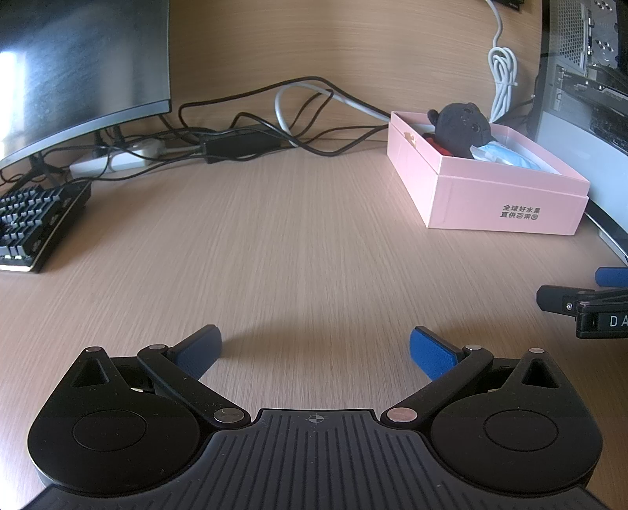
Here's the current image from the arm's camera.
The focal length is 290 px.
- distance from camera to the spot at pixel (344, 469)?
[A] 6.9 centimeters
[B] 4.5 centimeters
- B
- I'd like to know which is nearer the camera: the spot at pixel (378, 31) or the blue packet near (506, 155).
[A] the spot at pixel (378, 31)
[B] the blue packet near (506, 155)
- B
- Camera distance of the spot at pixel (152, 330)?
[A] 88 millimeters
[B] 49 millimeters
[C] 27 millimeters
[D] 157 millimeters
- D
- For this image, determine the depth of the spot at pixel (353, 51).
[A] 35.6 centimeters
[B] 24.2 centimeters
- A
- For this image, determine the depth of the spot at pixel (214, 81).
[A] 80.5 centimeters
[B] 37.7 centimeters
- B
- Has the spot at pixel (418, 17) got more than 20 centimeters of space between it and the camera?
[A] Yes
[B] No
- A
